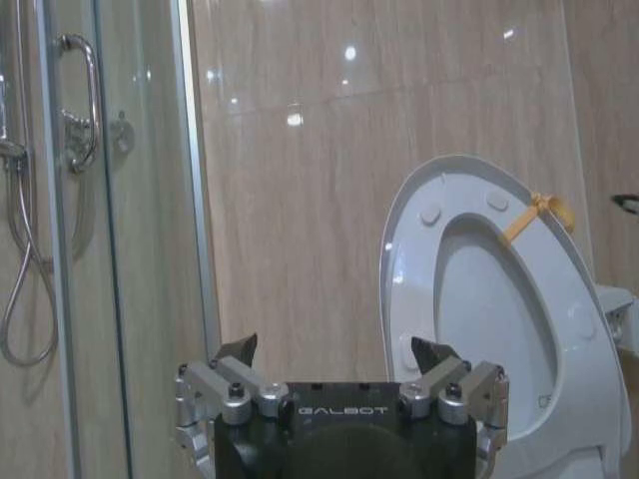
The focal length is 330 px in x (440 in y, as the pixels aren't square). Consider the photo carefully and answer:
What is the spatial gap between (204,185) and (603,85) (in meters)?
1.05

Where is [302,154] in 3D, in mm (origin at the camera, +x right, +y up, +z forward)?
(-50, 190, 904)

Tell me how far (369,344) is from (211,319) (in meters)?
0.41

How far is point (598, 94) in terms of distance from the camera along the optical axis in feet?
2.73

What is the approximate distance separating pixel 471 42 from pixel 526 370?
0.70 m

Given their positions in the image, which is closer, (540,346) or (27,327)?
(540,346)

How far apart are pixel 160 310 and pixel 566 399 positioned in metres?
0.71

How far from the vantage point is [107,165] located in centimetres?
50.4

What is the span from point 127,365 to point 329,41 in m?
0.79

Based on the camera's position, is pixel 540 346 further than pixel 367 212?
No

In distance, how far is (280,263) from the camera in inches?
34.39

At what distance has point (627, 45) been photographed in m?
0.75

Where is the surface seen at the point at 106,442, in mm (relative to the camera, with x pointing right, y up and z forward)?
(-282, -197, 426)

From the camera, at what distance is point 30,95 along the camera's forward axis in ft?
2.65

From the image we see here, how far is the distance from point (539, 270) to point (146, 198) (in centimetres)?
73.1

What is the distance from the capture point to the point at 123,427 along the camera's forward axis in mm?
453

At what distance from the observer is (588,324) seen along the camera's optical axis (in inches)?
21.12

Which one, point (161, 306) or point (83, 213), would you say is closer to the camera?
point (83, 213)

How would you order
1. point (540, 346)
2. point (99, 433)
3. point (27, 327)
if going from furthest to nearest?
point (27, 327), point (540, 346), point (99, 433)

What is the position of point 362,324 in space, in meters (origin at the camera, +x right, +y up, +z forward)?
(0.113, -0.159, 0.849)

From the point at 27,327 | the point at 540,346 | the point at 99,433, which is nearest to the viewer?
the point at 99,433

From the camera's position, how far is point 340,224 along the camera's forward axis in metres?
0.88

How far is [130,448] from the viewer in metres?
0.47
